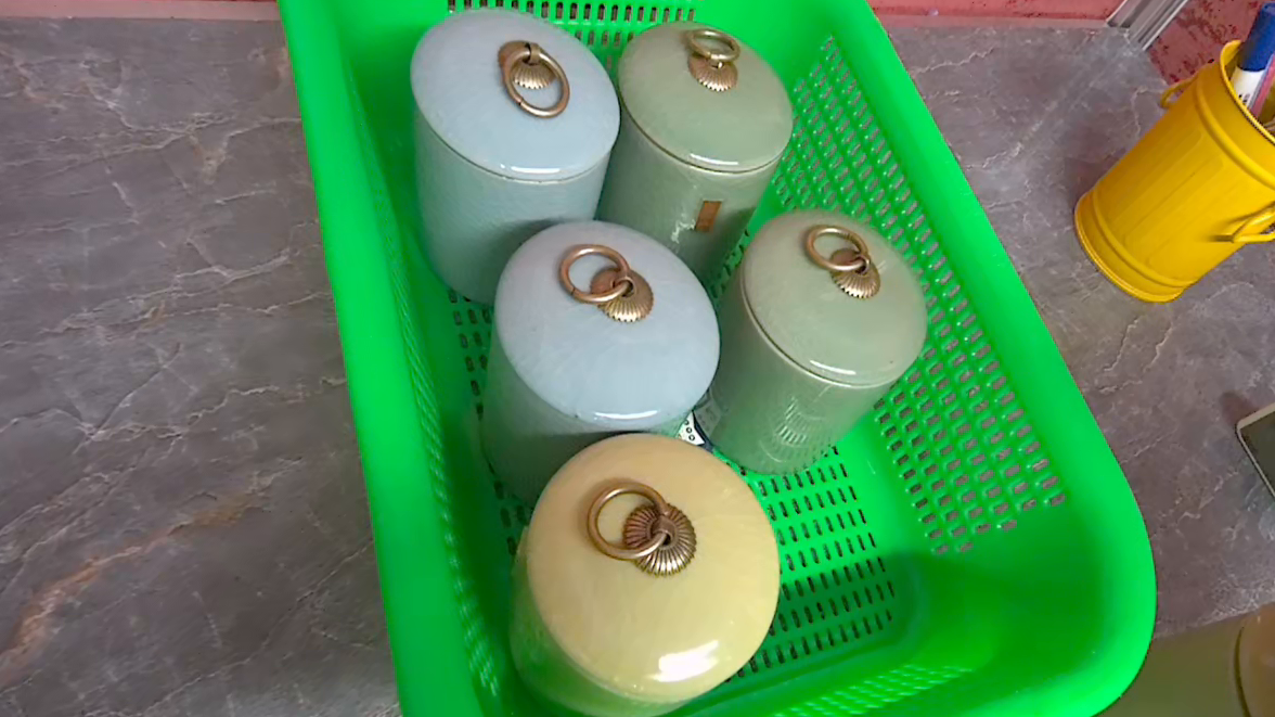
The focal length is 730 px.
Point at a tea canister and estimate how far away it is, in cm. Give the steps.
Location: (517, 117)
Edge pixels: (417, 159), (611, 148)
Span in pixels = √((611 - 417)² + (159 - 148)²) = 194 px
Real span ≈ 7.4 cm
Distance = focal length · real span / span in pixels = 730 · 7.4 / 194 = 27.8 cm
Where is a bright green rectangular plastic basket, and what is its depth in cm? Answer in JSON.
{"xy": [965, 546], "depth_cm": 33.0}
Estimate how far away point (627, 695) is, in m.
0.206
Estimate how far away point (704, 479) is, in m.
0.233
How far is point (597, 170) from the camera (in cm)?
29.2
